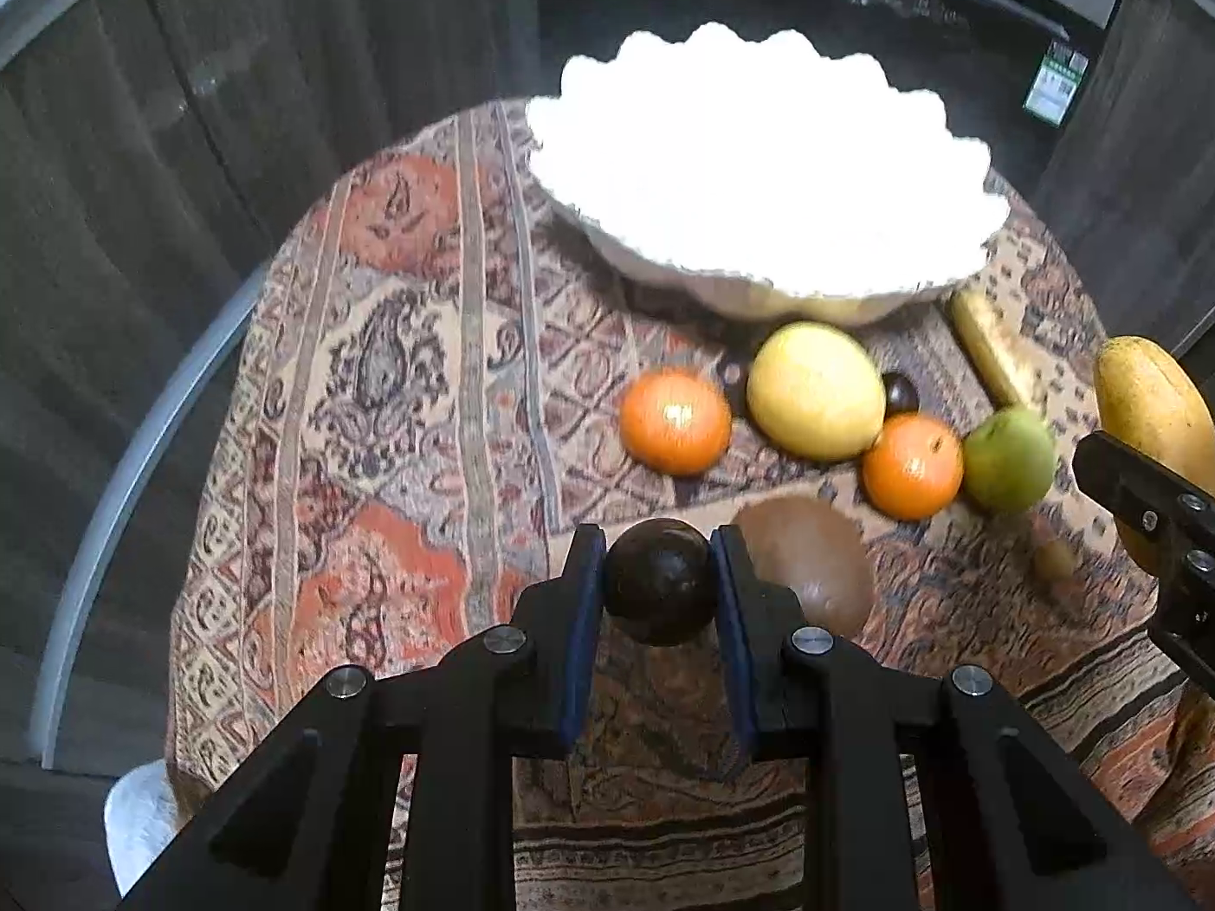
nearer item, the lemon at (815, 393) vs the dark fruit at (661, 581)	dark fruit
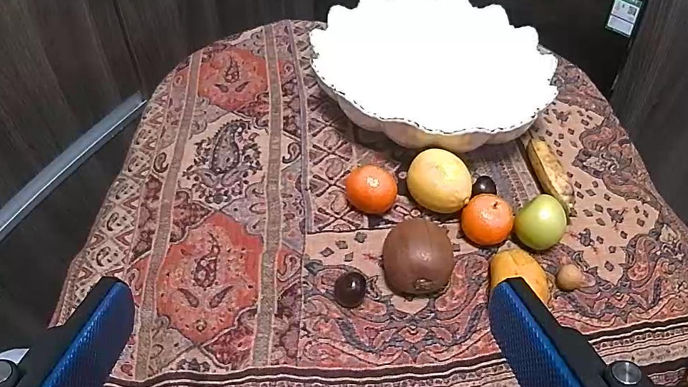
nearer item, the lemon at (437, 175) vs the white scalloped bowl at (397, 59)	lemon
